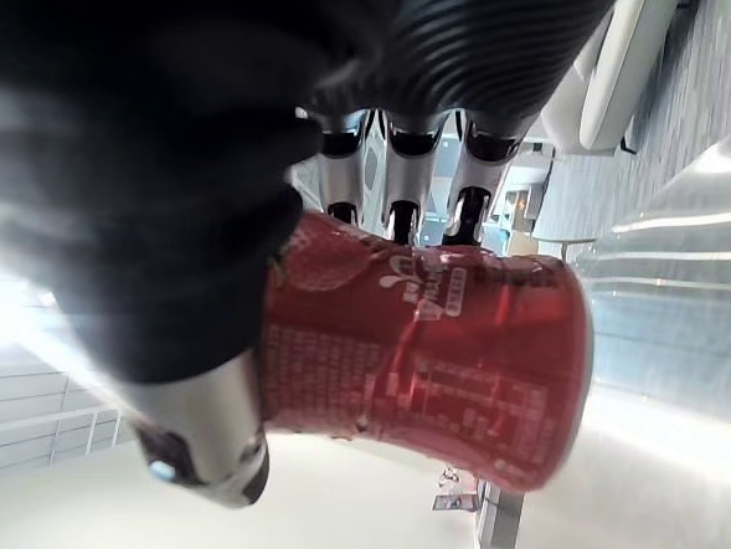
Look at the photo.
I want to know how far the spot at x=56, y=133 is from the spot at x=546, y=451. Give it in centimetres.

10.2 centimetres.

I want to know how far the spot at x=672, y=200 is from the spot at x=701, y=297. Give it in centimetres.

9.6 centimetres.

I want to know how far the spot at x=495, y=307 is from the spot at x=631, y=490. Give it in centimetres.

28.5 centimetres.

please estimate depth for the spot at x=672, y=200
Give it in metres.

0.296 metres.

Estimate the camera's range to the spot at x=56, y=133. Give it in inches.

1.6 inches.

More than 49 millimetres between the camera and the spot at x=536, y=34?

Yep.

